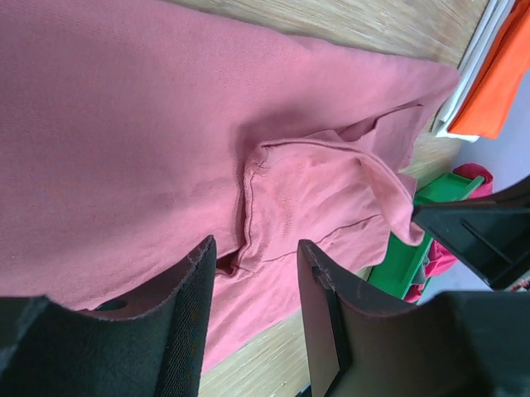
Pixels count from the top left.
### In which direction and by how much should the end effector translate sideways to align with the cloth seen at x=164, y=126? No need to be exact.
left by 4 centimetres

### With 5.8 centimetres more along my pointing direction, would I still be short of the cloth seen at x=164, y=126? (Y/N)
N

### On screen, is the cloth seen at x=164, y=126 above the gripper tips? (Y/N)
Y

